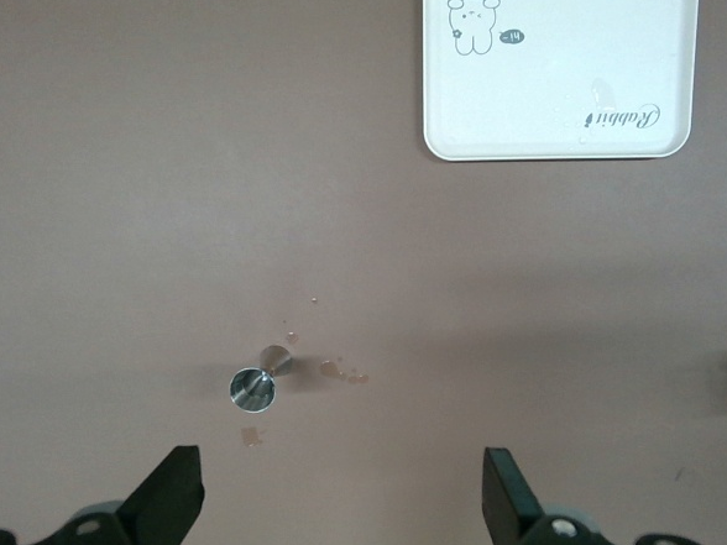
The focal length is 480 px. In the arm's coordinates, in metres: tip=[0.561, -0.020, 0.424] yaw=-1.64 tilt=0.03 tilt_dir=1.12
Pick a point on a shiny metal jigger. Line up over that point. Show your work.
Shiny metal jigger: at (251, 386)
Going straight down, the gripper lands at: (373, 318)
Gap right in the image: about -0.125 m
Gap up in the image: about -0.056 m
Image right, in the arm's axes = (cos(yaw), sin(yaw)) = (cos(-1.64), sin(-1.64)) = (-0.069, -0.998)
Image up, in the arm's axes = (-sin(yaw), cos(yaw)) = (0.998, -0.069)
Move = gap right * image right + gap up * image up = -0.125 * (-0.069, -0.998) + (-0.056) * (0.998, -0.069) = (-0.047, 0.129) m
Target = tip + move = (0.561, -0.020) + (-0.047, 0.129) = (0.514, 0.109) m
Length of the move = sqrt((-0.047)^2 + 0.129^2) = 0.137 m
Lined up before moving (within 0.02 m)? 0.137 >= 0.02, so no
